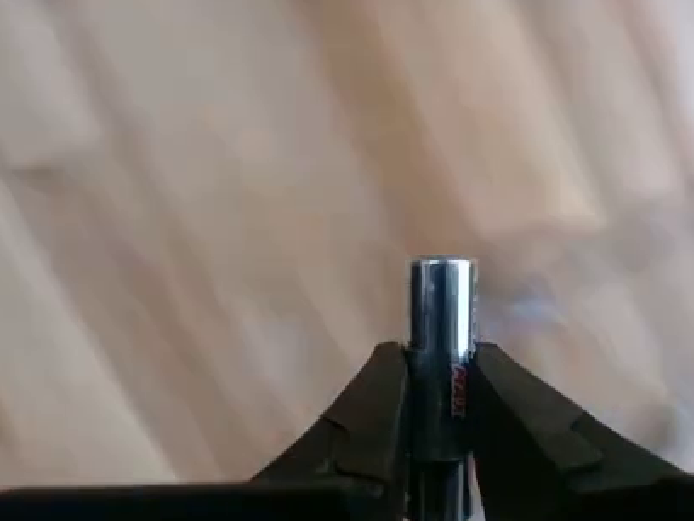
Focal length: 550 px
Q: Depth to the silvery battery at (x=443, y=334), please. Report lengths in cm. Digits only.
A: 9.5
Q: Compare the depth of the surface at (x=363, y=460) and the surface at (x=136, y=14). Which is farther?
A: surface at (x=136, y=14)
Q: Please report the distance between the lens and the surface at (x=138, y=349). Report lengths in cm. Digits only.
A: 23.2
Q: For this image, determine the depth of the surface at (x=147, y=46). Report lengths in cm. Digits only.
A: 22.3
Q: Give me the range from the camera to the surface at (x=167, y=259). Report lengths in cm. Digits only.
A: 23.1
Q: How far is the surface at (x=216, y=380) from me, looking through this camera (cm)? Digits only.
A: 23.7
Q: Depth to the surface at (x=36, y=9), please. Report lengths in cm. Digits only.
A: 21.7
